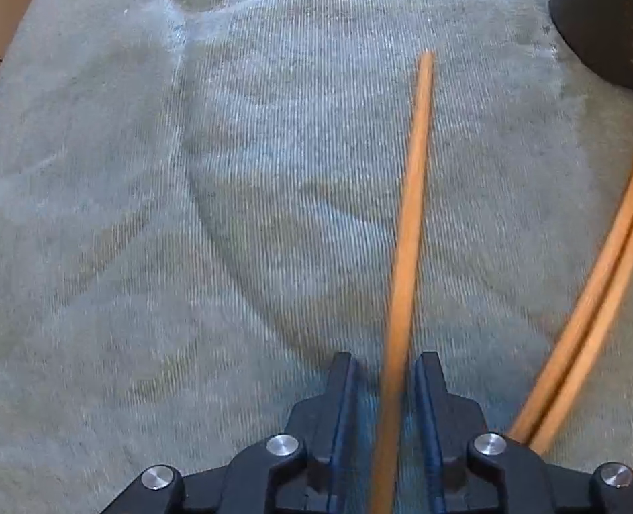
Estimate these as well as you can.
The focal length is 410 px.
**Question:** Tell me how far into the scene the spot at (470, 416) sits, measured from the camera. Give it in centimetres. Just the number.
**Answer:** 8.5

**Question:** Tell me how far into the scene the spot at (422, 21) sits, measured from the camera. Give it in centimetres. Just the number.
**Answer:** 14.8

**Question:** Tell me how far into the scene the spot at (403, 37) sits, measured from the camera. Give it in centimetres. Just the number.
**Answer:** 14.6

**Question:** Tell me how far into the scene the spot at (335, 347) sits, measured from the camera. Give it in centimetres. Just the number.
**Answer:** 12.4

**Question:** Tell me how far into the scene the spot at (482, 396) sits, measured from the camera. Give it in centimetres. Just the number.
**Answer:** 11.6

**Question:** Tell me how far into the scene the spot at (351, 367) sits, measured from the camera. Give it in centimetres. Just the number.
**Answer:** 11.2

